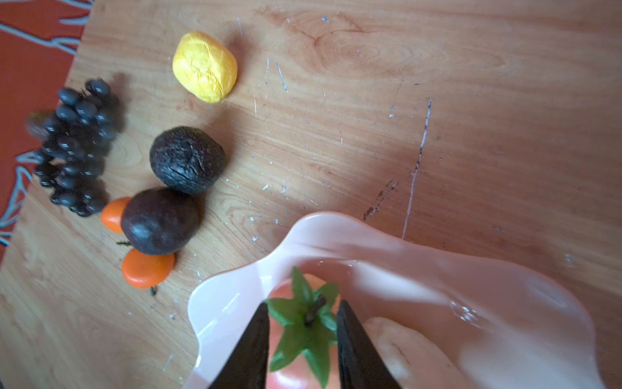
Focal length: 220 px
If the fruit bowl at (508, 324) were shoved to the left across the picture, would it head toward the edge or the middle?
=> the middle
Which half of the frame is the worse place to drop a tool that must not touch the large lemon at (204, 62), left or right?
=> left
